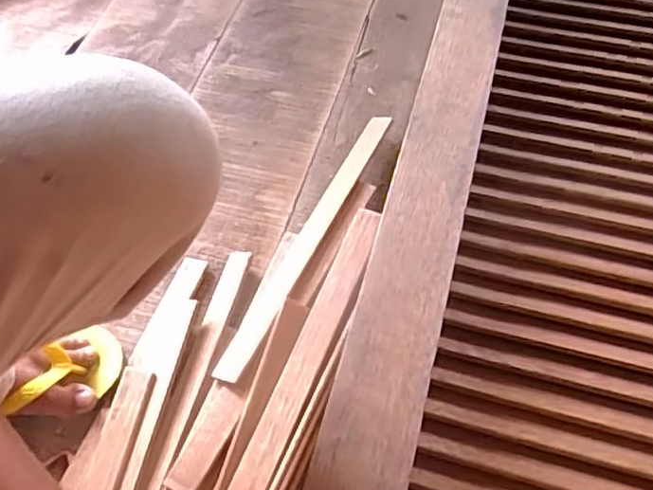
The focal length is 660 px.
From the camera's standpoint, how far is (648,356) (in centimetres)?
49.6

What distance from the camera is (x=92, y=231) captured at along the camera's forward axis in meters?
0.32

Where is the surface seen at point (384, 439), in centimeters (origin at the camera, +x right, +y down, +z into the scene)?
(3.6, 12.2, 41.2)

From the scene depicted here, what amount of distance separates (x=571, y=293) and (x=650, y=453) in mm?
128

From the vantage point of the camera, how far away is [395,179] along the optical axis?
525 mm

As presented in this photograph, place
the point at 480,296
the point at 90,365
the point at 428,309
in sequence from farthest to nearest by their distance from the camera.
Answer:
1. the point at 90,365
2. the point at 480,296
3. the point at 428,309

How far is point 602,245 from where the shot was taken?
0.55 m

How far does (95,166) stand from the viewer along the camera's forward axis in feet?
1.02

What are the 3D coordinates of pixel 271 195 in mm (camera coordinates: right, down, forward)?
(-66, -59, 782)

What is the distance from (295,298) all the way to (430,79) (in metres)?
0.25

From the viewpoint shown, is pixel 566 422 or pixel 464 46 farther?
pixel 464 46

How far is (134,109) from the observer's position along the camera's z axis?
32.1cm

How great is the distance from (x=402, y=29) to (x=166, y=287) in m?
0.51

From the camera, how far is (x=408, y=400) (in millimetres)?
426

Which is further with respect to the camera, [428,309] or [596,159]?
[596,159]

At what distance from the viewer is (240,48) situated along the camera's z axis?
3.005 feet

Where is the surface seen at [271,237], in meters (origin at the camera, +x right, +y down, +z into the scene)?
(-0.063, -0.009, 0.753)

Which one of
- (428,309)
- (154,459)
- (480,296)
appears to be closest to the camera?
(428,309)

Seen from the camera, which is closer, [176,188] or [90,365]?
[176,188]

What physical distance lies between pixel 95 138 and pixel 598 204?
43.7 cm

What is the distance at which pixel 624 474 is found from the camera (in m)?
0.45

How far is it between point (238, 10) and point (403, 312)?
25.77 inches

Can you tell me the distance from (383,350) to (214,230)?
36.0cm
